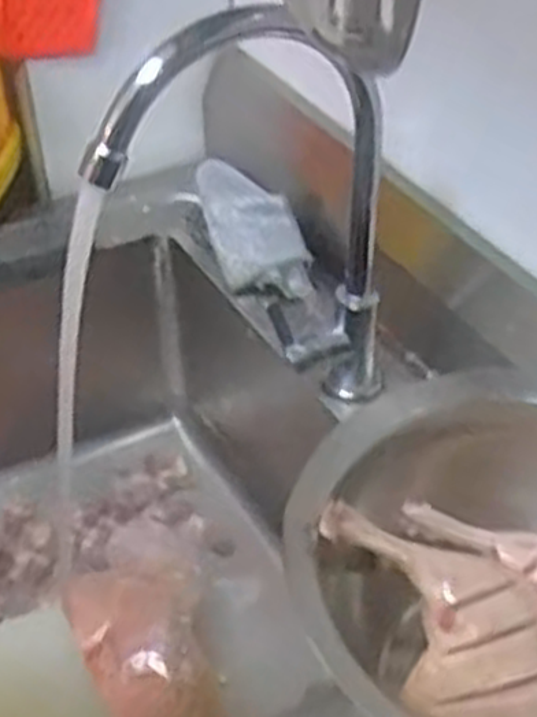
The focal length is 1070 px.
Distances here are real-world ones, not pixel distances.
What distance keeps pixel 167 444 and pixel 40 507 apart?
143mm

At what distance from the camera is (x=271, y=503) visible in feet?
3.329

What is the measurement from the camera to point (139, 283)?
1067mm

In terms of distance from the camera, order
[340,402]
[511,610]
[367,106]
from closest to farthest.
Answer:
[511,610] → [367,106] → [340,402]

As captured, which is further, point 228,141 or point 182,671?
point 228,141

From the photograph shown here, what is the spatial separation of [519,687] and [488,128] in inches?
21.87

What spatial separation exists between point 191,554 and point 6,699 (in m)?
0.386

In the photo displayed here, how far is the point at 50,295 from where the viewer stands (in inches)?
39.81

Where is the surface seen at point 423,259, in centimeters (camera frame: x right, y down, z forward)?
(11.6, -7.3, 79.8)

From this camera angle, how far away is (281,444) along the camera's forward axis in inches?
39.81

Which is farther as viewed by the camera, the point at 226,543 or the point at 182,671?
the point at 226,543

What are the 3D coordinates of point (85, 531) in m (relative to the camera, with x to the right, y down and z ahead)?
(-0.168, 0.159, 0.984)

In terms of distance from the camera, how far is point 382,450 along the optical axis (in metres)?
0.602

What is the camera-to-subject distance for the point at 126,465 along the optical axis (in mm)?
1053

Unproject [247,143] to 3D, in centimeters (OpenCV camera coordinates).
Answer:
(-1.9, -20.0, 101.6)

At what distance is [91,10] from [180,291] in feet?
0.859

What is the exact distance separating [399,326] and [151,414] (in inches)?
15.10

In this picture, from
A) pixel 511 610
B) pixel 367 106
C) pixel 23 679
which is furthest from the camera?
pixel 367 106

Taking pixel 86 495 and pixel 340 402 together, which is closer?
pixel 340 402

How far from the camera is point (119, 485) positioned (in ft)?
3.397

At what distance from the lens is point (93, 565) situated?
3.138 feet

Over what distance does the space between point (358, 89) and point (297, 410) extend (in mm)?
391

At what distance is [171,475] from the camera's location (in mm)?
1043
